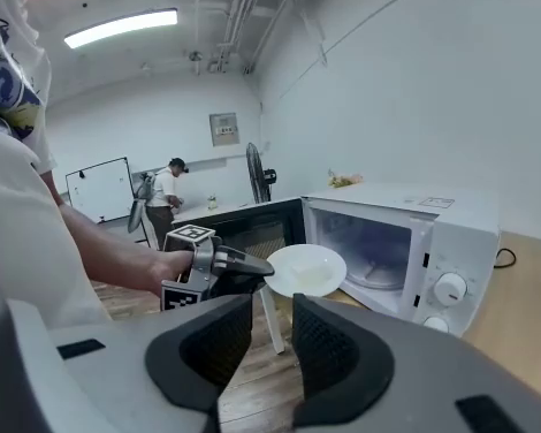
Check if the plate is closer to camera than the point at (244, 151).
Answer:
Yes
